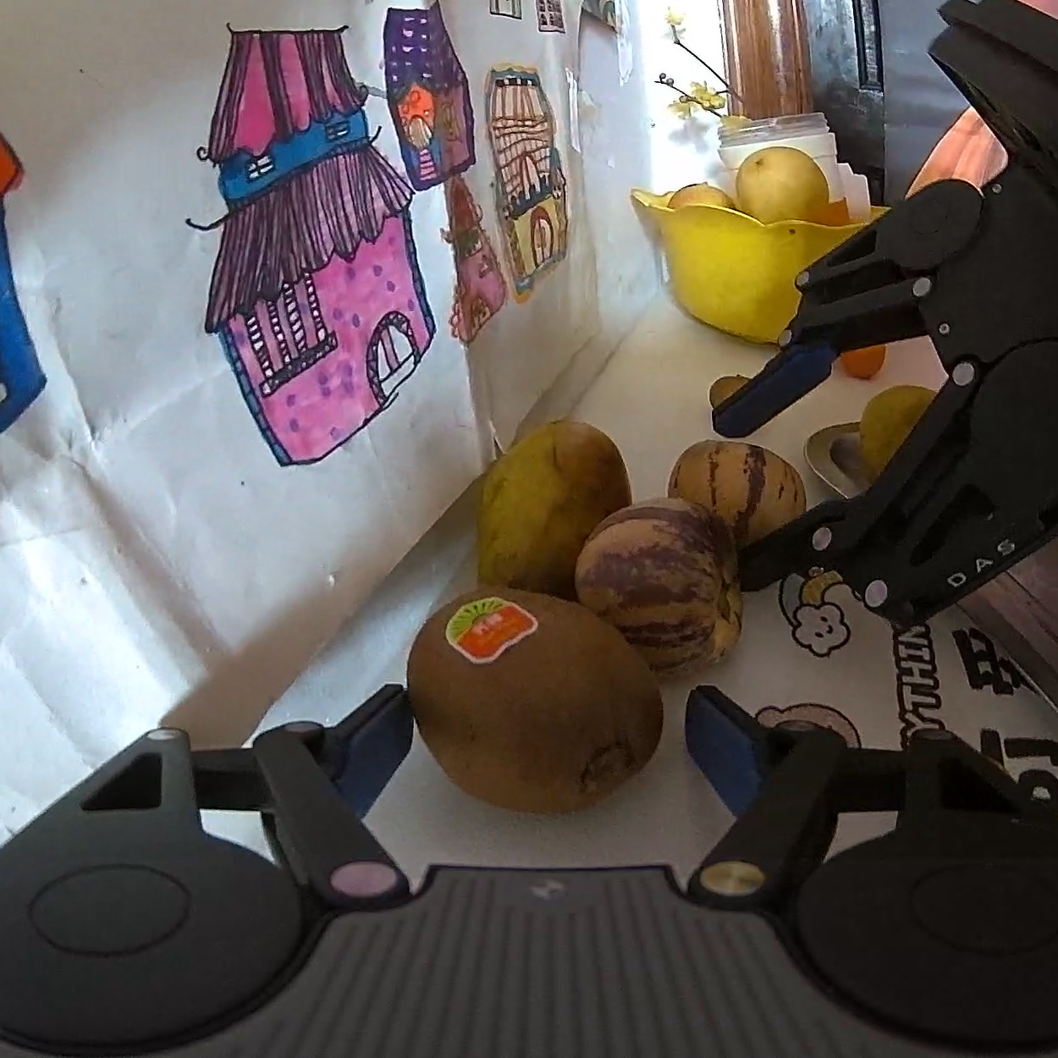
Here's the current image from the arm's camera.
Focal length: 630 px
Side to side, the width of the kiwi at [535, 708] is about 4.9 centimeters.
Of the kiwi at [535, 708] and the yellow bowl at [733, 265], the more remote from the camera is the yellow bowl.
